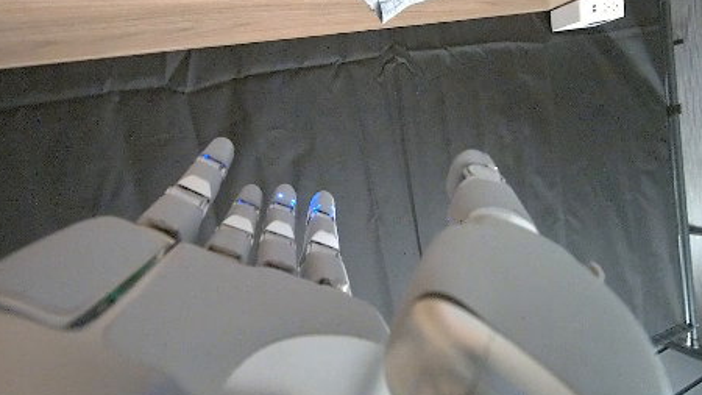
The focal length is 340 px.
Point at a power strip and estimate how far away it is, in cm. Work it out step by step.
Position in the image: (588, 11)
Edge pixels: (551, 17), (622, 7)
Span in pixels = √((622 − 551)² + (17 − 7)²) = 72 px
True span ≈ 15.3 cm
Depth = focal length × true span / span in pixels = 340 × 15.3 / 72 = 72.2 cm
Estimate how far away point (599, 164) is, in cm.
84.8
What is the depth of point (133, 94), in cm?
55.7
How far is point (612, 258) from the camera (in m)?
0.873
